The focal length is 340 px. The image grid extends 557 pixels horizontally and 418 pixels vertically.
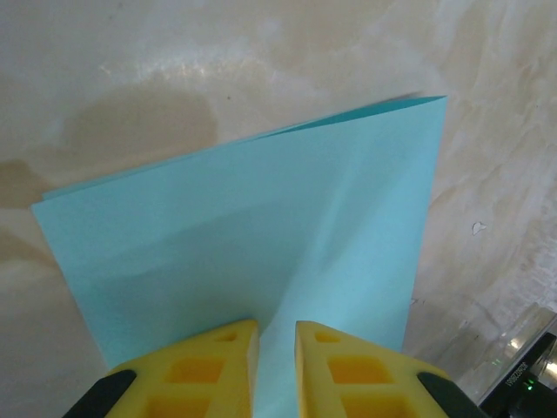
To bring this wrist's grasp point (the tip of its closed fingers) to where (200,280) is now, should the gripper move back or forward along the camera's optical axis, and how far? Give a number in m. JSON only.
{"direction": "back", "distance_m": 0.018}

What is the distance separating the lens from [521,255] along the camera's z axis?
0.225m

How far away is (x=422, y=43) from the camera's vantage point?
91 millimetres

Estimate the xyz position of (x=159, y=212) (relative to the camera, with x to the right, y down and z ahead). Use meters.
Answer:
(-0.021, 0.000, 0.064)

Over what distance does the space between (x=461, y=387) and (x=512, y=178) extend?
7.04 inches

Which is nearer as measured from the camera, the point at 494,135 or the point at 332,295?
the point at 332,295

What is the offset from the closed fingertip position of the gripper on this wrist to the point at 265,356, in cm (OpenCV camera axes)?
(-0.3, 0.8, 0.6)

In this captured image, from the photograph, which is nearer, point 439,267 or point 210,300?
point 210,300

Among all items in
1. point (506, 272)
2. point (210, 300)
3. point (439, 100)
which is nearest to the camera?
point (210, 300)

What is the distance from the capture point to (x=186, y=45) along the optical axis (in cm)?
5.7

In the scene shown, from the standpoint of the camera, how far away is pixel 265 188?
0.076m

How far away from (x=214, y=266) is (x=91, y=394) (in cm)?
3.2

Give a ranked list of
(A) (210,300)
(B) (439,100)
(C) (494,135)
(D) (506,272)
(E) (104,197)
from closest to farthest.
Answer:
1. (E) (104,197)
2. (A) (210,300)
3. (B) (439,100)
4. (C) (494,135)
5. (D) (506,272)

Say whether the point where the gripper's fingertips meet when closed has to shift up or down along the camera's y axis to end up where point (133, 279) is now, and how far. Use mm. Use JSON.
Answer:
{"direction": "up", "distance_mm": 21}

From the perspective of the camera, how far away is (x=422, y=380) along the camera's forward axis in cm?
6.2

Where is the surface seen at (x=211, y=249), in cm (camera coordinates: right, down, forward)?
(-1.3, 0.8, 7.4)

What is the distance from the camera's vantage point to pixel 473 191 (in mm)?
143

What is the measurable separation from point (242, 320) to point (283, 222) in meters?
0.028

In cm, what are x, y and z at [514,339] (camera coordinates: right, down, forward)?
(22.3, 11.7, 31.1)

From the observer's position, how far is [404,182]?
0.352 feet

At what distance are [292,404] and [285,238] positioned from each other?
0.069 meters

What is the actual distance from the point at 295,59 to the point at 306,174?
0.025m

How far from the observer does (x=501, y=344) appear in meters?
0.286

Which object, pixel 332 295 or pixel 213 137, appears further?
pixel 332 295

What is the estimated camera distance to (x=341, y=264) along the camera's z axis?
0.344ft

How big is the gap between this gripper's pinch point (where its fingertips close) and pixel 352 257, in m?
0.034

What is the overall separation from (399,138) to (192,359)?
7.8 centimetres
